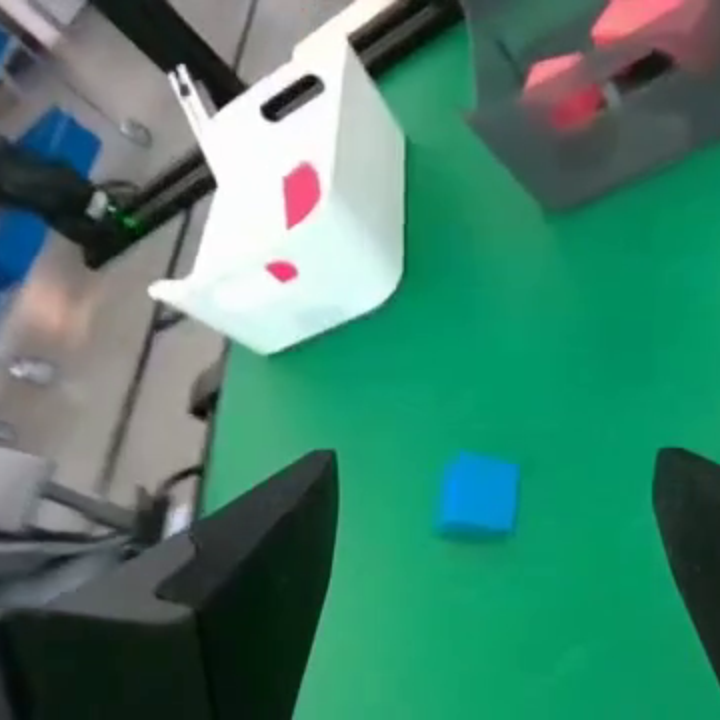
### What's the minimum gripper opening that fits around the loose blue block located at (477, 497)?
3.3 centimetres

